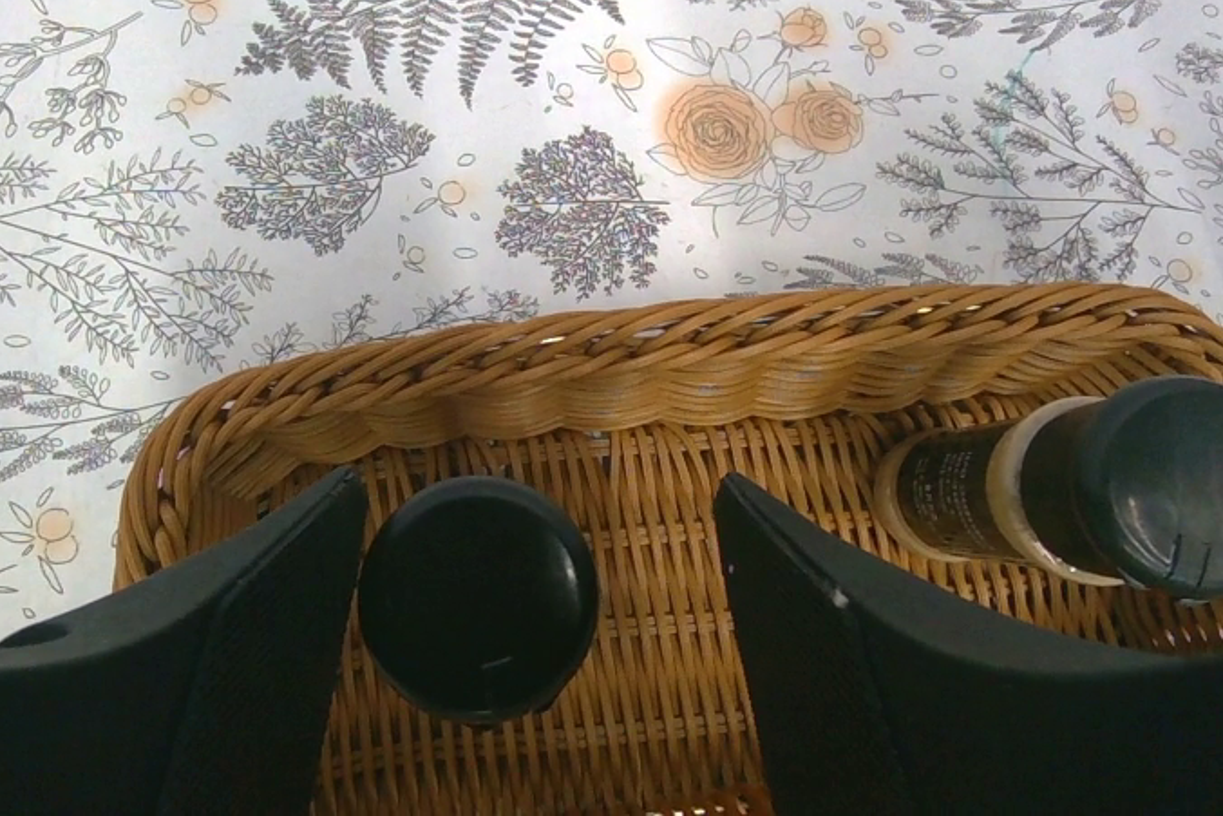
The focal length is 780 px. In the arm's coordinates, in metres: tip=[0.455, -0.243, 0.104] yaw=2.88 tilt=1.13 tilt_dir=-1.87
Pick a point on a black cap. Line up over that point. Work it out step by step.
Black cap: pixel (1185, 471)
Going straight down, the gripper lands at: (542, 487)
Gap right in the picture ≈ 0.114 m
Gap up in the picture ≈ 0.002 m
Picture right, in the arm's axes = (cos(yaw), sin(yaw)) = (cos(2.88), sin(2.88)) = (-0.966, 0.259)
Picture up, in the arm's axes = (-sin(yaw), cos(yaw)) = (-0.259, -0.966)
Move = gap right × picture right + gap up × picture up = 0.114 × (-0.966, 0.259) + 0.002 × (-0.259, -0.966) = (-0.111, 0.028) m
Goal = tip + move = (0.455, -0.243) + (-0.111, 0.028) = (0.344, -0.215) m
Distance to move = √((-0.111)² + 0.028²) = 0.114 m
Lined up before moving (within 0.02 m)? 0.114 ≥ 0.02, so no
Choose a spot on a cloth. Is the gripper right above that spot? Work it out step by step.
Cloth: pixel (190, 163)
Going straight down, the gripper lands at: (542, 487)
Gap right in the picture ≈ -0.115 m
Gap up in the picture ≈ 0.123 m
Picture right, in the arm's axes = (cos(yaw), sin(yaw)) = (cos(2.88), sin(2.88)) = (-0.966, 0.259)
Picture up, in the arm's axes = (-sin(yaw), cos(yaw)) = (-0.259, -0.966)
Move = gap right × picture right + gap up × picture up = -0.115 × (-0.966, 0.259) + 0.123 × (-0.259, -0.966) = (0.079, -0.149) m
Goal = tip + move = (0.455, -0.243) + (0.079, -0.149) = (0.534, -0.392) m
Distance to move = √(0.079² + (-0.149)²) = 0.169 m
Lined up (within 0.02 m)? 0.169 ≥ 0.02, so no
